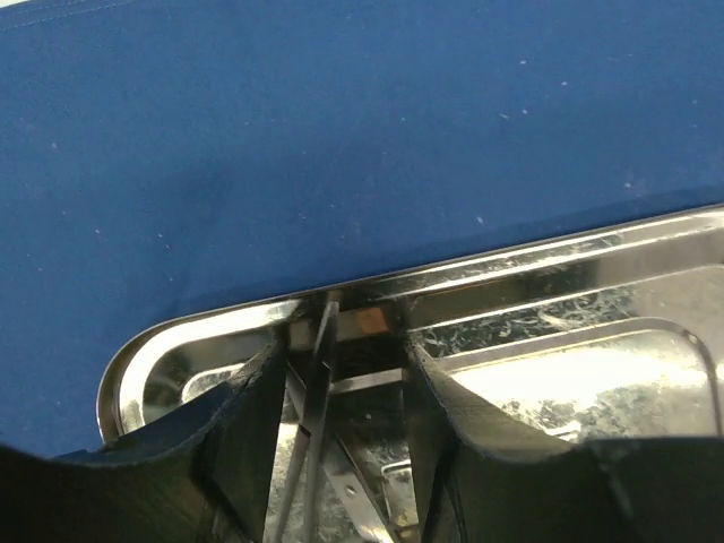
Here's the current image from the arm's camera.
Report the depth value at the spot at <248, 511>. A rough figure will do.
About 9 cm.

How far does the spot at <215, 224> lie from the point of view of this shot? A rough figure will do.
About 14 cm.

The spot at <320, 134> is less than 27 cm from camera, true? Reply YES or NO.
YES.

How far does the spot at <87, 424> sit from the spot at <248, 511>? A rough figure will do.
About 10 cm.

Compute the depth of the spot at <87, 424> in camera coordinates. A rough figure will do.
About 15 cm.

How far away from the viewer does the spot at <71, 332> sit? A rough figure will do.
About 15 cm.

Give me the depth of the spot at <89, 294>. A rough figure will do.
About 15 cm.

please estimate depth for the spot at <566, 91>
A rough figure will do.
About 14 cm.

